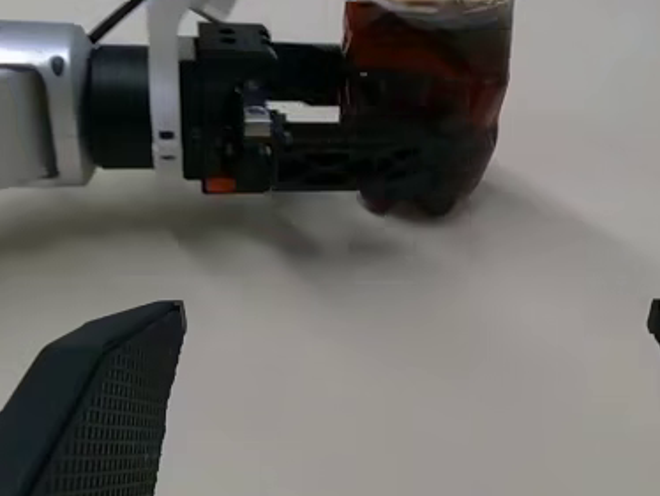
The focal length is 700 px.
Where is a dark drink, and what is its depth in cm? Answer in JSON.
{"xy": [429, 62], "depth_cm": 26.6}
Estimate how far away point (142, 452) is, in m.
0.09
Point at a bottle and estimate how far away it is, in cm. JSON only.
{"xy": [429, 9], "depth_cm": 25.7}
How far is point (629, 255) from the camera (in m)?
0.30
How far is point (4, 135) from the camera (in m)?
0.25
